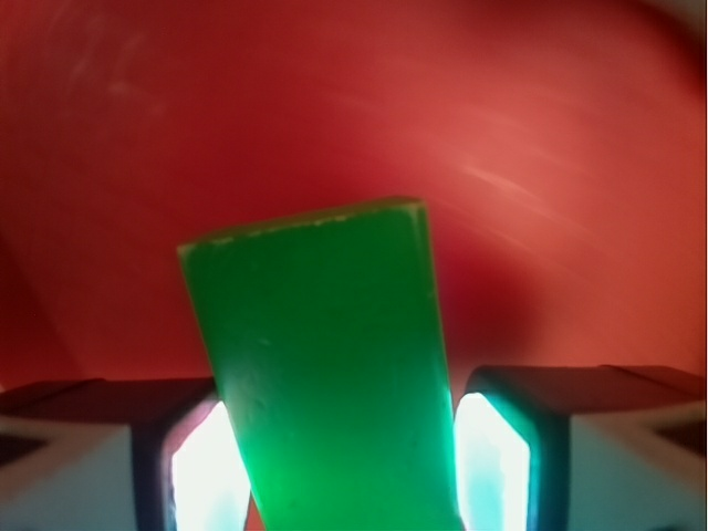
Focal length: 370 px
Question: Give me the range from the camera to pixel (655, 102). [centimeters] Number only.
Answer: 6.9

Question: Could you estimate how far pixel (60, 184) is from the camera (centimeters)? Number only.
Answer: 7.4

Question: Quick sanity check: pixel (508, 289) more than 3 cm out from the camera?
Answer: Yes

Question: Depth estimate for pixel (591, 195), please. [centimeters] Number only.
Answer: 7.5

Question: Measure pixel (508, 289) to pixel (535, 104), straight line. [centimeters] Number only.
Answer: 3.9

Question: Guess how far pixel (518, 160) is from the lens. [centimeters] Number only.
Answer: 7.3

